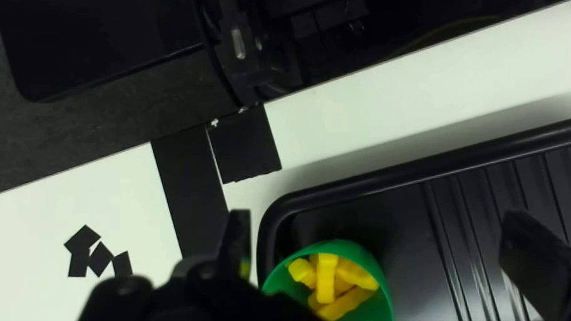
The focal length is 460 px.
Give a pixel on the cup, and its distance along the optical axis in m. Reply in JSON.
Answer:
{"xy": [355, 252], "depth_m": 0.277}

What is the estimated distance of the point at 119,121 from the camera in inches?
52.32

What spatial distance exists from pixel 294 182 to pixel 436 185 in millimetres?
99

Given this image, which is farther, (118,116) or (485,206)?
(118,116)

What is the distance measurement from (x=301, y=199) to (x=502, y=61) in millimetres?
154

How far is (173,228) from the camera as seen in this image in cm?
37.2

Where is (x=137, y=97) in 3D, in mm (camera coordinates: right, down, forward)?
(-418, -176, 1308)

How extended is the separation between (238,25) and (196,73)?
103.0 centimetres

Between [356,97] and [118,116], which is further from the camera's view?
[118,116]

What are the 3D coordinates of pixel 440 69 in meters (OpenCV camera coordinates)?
(0.100, -0.059, 0.302)

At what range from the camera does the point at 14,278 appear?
16.65 inches

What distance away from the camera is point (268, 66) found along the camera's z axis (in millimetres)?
272

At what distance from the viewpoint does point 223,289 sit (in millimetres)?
107

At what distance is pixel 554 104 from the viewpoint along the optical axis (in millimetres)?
287

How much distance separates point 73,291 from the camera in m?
0.406

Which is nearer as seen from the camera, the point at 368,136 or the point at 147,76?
the point at 368,136

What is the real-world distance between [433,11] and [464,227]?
701 mm

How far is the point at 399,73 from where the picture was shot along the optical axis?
309 millimetres
